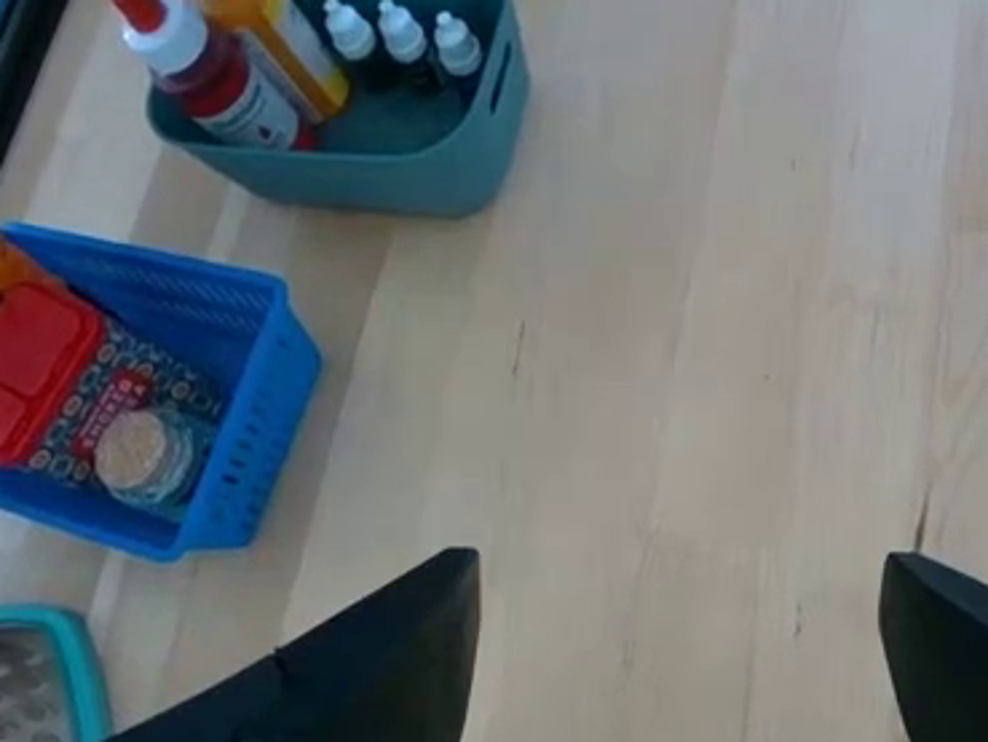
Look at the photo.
- Does the small jar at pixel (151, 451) measure under 9 cm across? Answer in JSON.
- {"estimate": true}
- Which vertical direction in the frame gets the blue slatted plastic tray at pixel (210, 309) over to the small jar? Answer in JSON.
- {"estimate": "down"}
